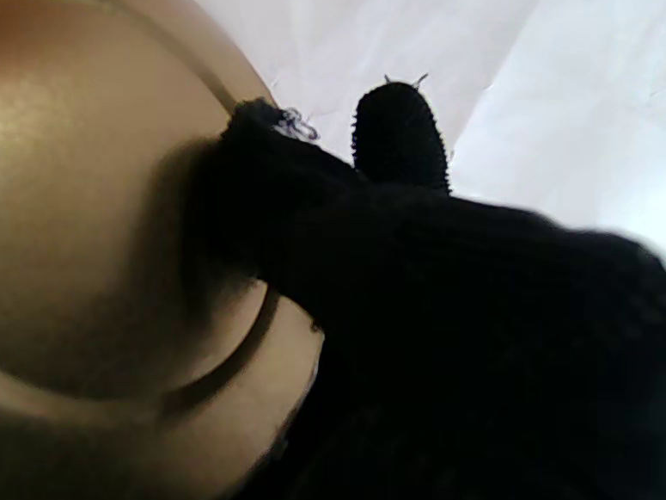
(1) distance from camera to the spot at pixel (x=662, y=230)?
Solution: 26.4 centimeters
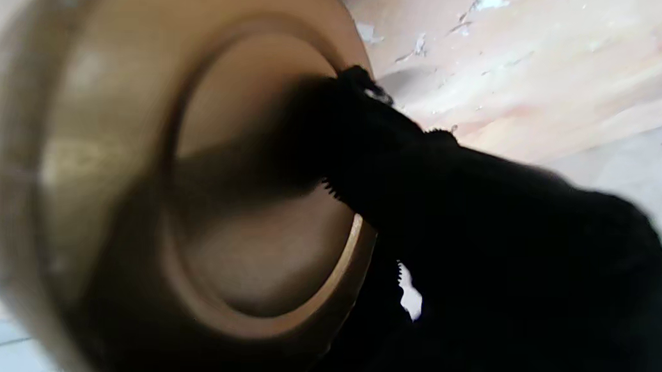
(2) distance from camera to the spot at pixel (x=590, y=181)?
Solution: 41.6 centimeters
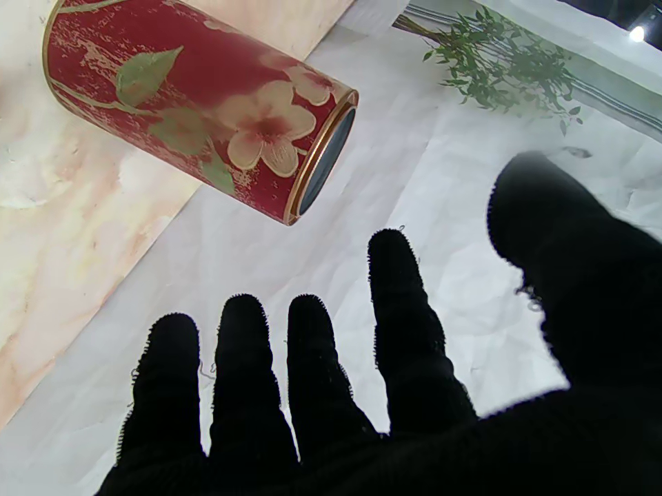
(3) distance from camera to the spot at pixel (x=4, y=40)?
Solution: 19.3 centimeters
